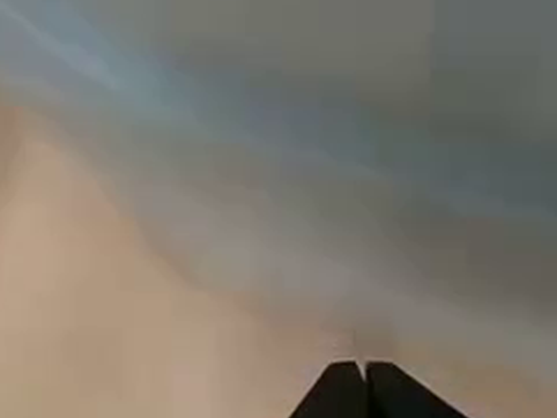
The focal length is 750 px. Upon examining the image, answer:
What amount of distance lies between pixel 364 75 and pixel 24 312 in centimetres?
9.2

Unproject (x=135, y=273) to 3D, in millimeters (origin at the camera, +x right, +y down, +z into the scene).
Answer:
(-30, 14, 160)

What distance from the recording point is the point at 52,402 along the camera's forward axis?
0.150m

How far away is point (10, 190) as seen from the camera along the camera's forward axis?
0.172 metres

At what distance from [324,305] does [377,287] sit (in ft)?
0.038

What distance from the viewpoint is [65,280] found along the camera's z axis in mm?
161

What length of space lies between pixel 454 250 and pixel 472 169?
0.064ft

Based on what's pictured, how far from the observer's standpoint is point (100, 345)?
154mm

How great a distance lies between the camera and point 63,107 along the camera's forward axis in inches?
7.11

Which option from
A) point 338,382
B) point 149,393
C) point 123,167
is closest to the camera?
point 338,382

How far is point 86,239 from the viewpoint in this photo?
16.5cm

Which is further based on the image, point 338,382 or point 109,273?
point 109,273

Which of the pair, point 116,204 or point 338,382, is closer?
point 338,382

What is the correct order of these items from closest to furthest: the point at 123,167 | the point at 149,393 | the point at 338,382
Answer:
the point at 338,382, the point at 149,393, the point at 123,167

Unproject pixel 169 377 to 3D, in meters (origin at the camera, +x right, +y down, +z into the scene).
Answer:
(-0.022, 0.034, 0.149)

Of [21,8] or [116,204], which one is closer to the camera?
[116,204]

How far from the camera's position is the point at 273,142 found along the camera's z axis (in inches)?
6.69

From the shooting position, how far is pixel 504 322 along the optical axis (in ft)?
0.479

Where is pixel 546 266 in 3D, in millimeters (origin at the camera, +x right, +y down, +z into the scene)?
(54, 12, 150)

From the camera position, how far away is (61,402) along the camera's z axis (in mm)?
150

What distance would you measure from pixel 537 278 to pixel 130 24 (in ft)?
0.373

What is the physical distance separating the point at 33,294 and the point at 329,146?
7.2 cm

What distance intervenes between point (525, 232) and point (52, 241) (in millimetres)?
101
